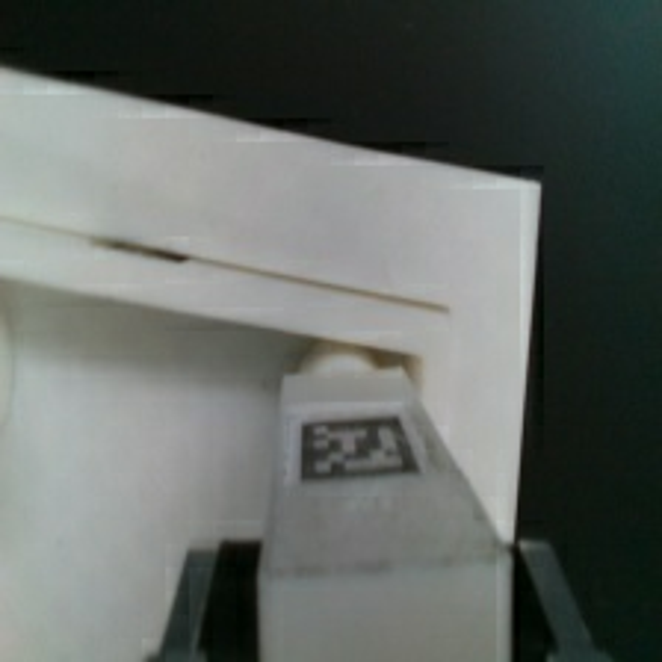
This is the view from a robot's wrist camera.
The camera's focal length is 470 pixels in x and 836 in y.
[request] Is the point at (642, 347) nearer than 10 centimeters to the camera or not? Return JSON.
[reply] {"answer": false}
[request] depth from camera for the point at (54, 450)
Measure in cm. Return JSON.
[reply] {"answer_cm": 15.0}
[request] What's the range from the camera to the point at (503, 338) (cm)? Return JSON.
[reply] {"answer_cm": 11.6}
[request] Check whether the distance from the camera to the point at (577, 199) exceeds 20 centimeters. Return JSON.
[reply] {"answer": false}
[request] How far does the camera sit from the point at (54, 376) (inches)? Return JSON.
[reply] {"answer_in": 5.9}
